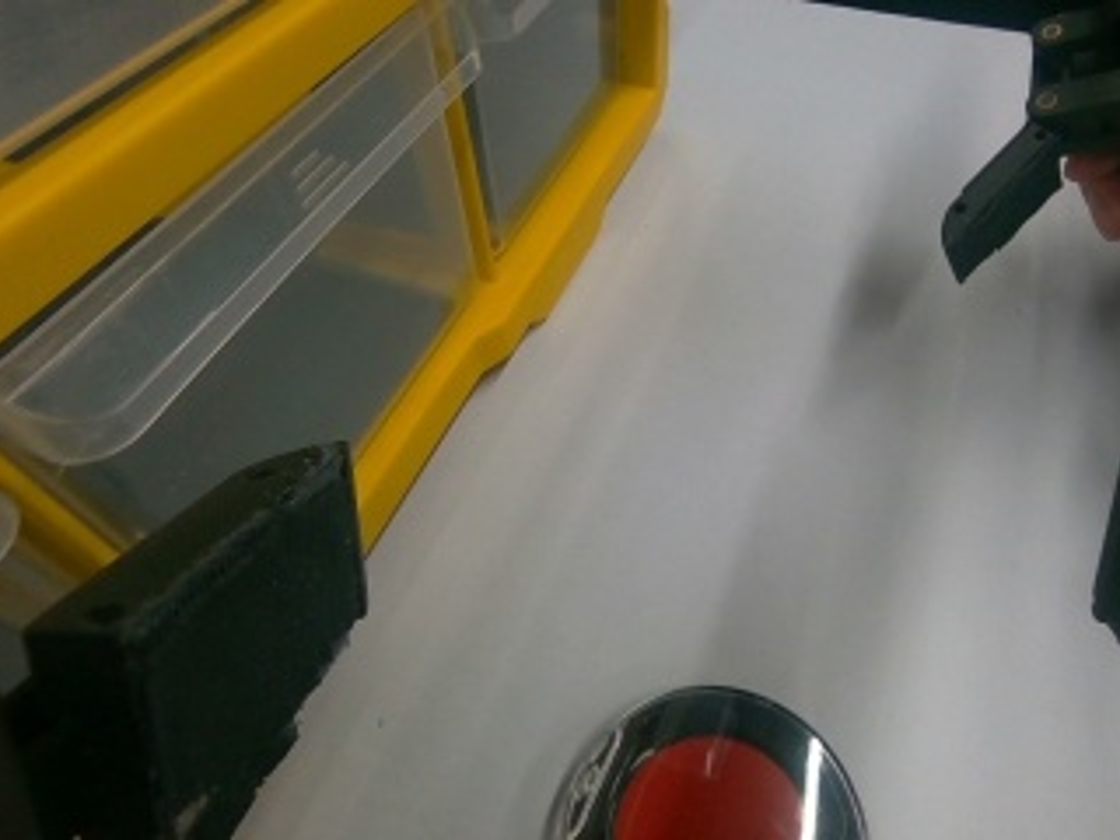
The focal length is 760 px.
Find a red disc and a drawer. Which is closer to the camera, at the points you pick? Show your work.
Red disc: pixel (708, 792), depth ≈ 15.5 cm
Drawer: pixel (106, 407), depth ≈ 10.1 cm
Compare the depths: 10.1 < 15.5
Closer to the camera: drawer
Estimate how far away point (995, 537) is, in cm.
20.4
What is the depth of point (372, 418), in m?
0.186
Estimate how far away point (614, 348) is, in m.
0.243
